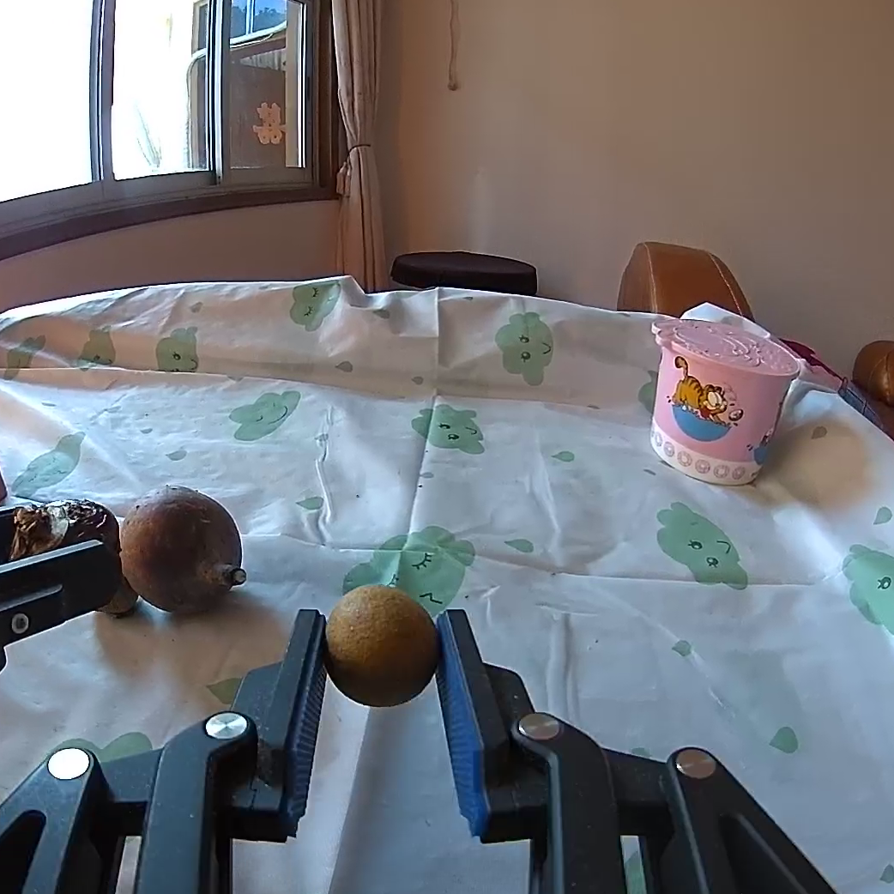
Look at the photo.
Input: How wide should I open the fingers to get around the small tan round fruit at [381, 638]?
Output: The physical width of the small tan round fruit at [381, 638] comes out to 0.9 inches.
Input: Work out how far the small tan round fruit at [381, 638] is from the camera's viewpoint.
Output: The range from the camera to the small tan round fruit at [381, 638] is 4.1 inches.
